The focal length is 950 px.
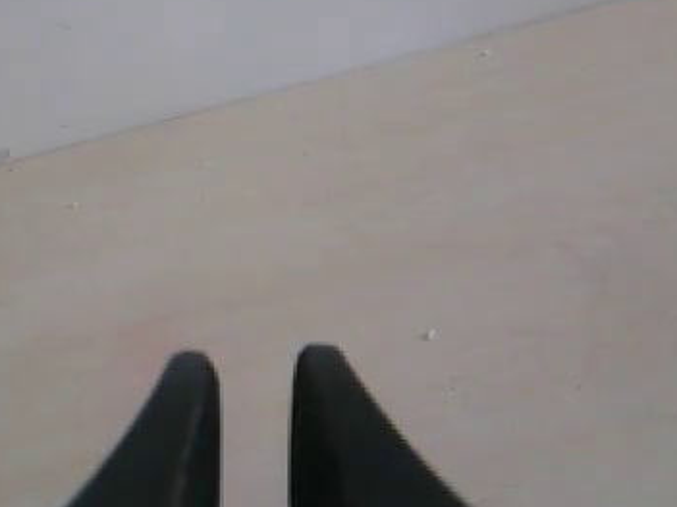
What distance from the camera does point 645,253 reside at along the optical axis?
463 mm

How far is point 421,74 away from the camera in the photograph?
674 millimetres

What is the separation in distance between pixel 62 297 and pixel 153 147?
172mm

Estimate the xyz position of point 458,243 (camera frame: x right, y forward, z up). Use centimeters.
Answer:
(6.1, 50.0, 0.5)

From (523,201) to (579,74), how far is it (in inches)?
5.84

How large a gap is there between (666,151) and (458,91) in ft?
0.507

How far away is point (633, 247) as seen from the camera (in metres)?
0.469

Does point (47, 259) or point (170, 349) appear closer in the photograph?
point (170, 349)

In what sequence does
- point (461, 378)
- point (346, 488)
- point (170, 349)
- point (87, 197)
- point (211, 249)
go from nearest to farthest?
point (346, 488) → point (461, 378) → point (170, 349) → point (211, 249) → point (87, 197)

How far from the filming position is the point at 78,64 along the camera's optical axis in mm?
660

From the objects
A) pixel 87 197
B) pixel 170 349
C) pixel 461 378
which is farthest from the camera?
pixel 87 197

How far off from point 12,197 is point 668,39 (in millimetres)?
456

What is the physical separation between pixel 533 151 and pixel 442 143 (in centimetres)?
5.6

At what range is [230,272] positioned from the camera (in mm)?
519

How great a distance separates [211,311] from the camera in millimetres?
495

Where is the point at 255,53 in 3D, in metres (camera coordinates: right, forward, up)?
(-0.060, 0.676, 0.145)

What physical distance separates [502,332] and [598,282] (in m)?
0.053

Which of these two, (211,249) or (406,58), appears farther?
(406,58)

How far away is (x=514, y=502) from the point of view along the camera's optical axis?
363 mm

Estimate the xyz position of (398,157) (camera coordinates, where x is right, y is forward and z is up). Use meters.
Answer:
(0.037, 0.584, 0.059)

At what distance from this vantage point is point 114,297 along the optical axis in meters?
0.524

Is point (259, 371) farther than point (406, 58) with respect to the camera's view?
No

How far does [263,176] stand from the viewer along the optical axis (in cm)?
60.0
